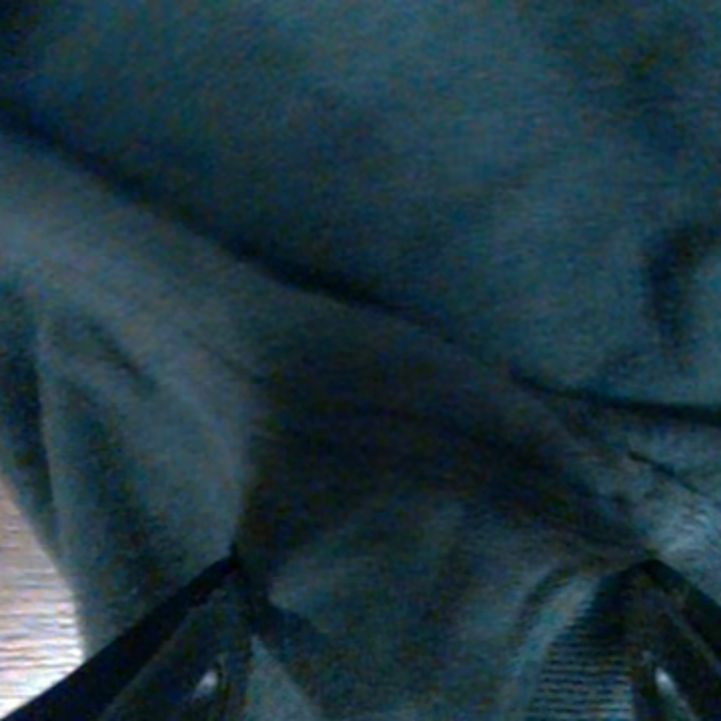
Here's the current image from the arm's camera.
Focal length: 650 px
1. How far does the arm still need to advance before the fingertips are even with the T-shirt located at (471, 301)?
about 2.1 centimeters
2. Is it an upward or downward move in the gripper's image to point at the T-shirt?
up
